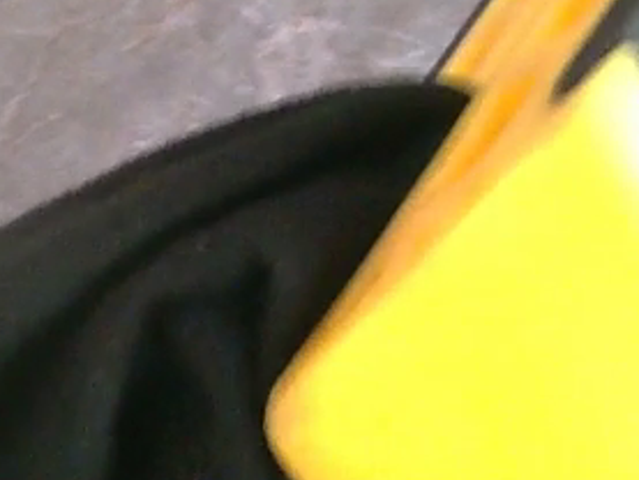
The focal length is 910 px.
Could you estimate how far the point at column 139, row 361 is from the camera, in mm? It's roughly 77 millimetres from the lens.
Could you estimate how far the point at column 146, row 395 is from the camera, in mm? It's roughly 78 millimetres from the lens.
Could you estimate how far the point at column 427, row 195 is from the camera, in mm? It's roughly 74 millimetres from the lens.
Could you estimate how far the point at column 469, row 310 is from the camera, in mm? It's roughly 64 millimetres from the lens.
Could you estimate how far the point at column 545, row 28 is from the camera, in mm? It's roughly 75 millimetres from the lens.
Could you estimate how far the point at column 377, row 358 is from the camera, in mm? It's roughly 67 millimetres from the lens.
